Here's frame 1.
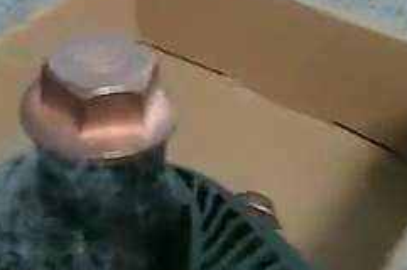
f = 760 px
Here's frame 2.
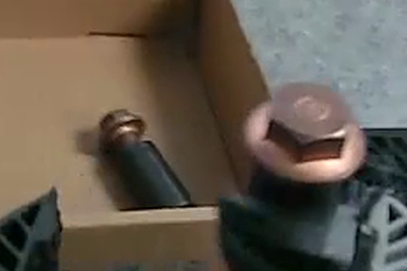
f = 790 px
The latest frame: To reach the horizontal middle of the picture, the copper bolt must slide left.
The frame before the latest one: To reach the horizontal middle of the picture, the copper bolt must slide right.
